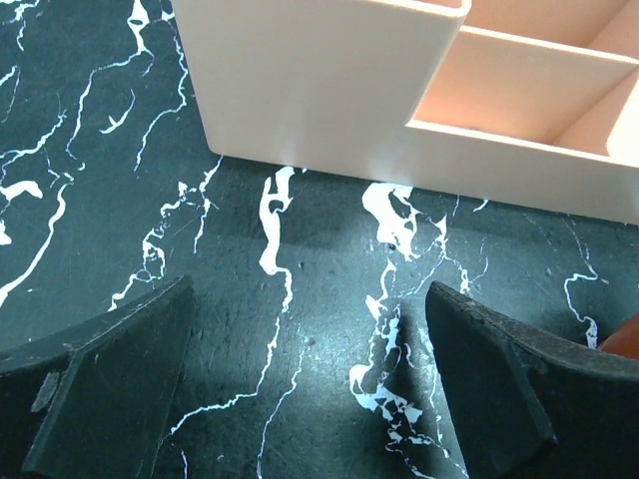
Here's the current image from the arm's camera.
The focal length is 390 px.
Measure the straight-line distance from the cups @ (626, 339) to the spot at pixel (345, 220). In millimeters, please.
About 113 millimeters.

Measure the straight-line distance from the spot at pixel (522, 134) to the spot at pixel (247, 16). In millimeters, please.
About 137 millimeters.

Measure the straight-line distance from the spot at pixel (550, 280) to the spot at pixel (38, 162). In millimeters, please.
About 234 millimeters.

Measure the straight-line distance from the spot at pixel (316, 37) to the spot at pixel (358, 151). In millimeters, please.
About 57 millimeters.

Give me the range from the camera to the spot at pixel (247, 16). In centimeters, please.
About 11.2 centimeters.

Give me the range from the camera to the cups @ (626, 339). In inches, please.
About 5.4 inches.

